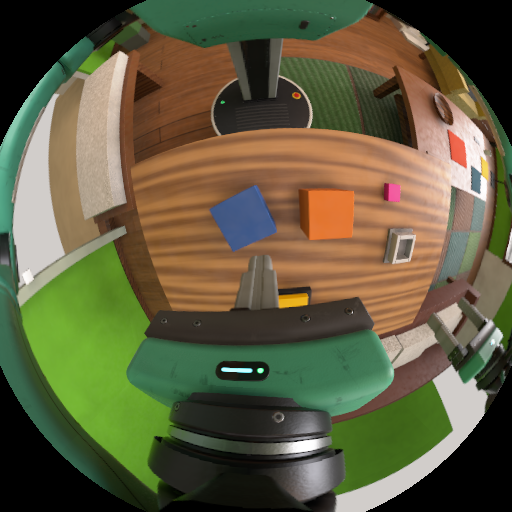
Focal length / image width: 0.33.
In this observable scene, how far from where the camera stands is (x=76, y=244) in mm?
1403

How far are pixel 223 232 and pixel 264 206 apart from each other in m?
0.10

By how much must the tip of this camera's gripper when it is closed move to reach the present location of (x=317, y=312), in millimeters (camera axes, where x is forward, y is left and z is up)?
(-96, -22, -17)

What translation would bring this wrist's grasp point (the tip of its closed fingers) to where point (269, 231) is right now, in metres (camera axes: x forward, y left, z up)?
(0.156, -0.021, 0.055)

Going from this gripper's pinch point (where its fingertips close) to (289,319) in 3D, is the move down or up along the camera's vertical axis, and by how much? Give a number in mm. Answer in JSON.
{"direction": "down", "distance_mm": 19}

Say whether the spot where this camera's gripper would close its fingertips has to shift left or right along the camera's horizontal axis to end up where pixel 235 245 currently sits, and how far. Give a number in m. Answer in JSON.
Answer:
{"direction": "left", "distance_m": 0.046}

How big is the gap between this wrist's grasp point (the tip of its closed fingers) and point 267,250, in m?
0.27

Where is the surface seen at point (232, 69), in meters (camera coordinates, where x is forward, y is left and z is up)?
(0.695, 0.180, 1.426)

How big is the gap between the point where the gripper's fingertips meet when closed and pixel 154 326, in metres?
0.11

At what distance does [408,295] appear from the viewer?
0.47m

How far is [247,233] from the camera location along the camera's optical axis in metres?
0.32

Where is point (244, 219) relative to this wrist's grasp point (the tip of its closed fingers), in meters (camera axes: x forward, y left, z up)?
(0.148, 0.027, 0.077)

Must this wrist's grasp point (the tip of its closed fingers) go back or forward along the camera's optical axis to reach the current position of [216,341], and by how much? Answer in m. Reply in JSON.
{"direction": "back", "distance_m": 0.102}

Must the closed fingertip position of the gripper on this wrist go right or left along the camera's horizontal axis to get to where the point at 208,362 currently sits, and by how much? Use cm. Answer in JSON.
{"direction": "left", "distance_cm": 2.3}

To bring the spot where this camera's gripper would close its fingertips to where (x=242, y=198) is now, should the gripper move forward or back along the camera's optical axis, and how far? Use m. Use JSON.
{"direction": "forward", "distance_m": 0.132}

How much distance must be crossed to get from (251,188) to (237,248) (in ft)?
0.40

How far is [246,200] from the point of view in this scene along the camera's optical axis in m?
0.30

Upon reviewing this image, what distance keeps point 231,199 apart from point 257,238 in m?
0.09

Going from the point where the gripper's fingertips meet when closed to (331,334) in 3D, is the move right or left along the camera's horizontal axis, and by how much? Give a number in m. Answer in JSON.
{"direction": "right", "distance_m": 0.025}

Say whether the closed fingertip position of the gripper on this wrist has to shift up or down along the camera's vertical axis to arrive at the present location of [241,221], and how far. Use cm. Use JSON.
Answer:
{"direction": "up", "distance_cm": 7.4}
